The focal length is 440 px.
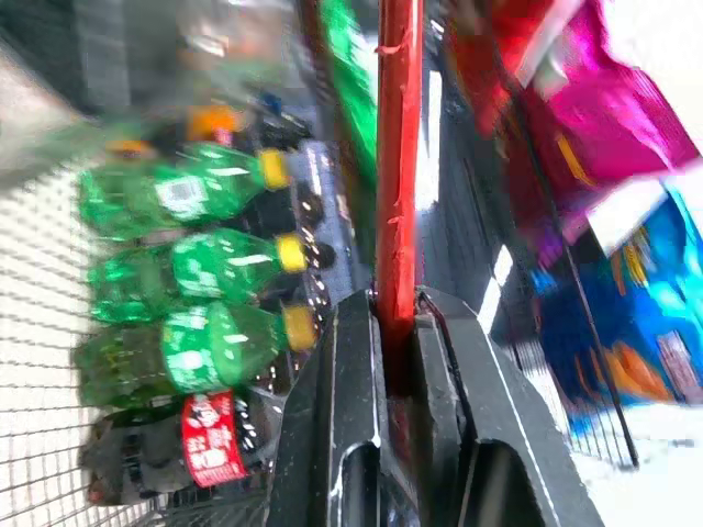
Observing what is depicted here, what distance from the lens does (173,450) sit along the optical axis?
0.909ft

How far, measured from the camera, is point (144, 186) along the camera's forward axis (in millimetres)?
307

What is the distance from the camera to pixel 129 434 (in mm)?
276

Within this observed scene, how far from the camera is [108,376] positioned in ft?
0.87

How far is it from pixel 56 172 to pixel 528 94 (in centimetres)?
31.7

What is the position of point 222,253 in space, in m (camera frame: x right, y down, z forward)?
(-0.088, -0.007, 0.310)

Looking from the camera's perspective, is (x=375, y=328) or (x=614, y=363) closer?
(x=375, y=328)

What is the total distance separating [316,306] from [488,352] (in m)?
0.24

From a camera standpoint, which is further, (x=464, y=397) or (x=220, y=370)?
(x=220, y=370)

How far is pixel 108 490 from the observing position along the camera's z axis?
0.27m

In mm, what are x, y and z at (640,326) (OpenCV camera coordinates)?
(173, 37, 251)

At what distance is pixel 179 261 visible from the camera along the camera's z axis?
303mm

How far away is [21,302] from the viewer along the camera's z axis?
0.783 ft

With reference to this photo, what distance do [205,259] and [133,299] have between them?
0.06 m

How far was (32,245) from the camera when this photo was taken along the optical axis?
25.6 centimetres

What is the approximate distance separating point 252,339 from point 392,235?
229mm

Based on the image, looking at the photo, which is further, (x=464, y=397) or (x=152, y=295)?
(x=152, y=295)
